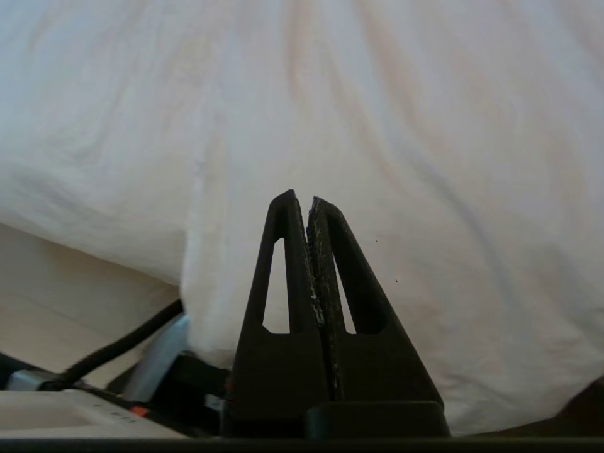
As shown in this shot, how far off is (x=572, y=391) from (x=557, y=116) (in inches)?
7.99

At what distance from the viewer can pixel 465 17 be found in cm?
30.8

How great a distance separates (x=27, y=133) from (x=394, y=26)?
50.6cm

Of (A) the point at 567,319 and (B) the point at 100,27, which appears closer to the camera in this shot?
(A) the point at 567,319

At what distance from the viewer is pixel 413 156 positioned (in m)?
0.297

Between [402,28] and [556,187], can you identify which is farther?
[402,28]

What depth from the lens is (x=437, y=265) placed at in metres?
0.295

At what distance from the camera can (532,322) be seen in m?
0.288

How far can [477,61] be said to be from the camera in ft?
0.975

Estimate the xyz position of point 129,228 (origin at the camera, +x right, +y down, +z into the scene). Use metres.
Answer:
(-0.209, 0.002, 0.481)

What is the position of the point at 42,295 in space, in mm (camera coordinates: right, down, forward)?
(-815, 217, 1223)

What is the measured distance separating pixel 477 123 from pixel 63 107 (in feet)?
1.649

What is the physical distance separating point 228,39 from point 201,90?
0.067m

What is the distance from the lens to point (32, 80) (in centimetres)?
57.4

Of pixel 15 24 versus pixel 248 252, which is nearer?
pixel 248 252

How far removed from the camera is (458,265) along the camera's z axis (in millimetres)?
291

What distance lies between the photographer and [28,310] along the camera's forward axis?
1.228m

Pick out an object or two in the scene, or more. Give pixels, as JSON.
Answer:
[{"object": "cable", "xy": [112, 352]}]
